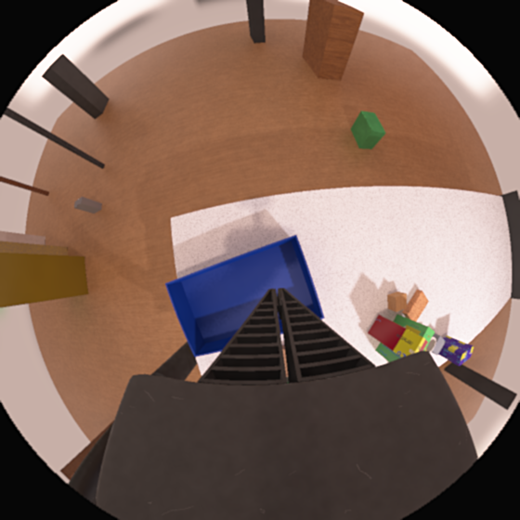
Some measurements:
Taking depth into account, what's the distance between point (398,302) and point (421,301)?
4 in
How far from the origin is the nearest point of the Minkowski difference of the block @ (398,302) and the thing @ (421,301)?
1 in
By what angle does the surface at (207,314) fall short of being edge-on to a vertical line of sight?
90°
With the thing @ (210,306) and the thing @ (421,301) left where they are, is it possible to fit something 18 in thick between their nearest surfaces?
no
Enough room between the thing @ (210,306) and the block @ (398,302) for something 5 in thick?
yes
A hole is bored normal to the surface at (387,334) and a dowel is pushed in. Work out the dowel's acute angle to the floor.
13°
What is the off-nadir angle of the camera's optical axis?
3°
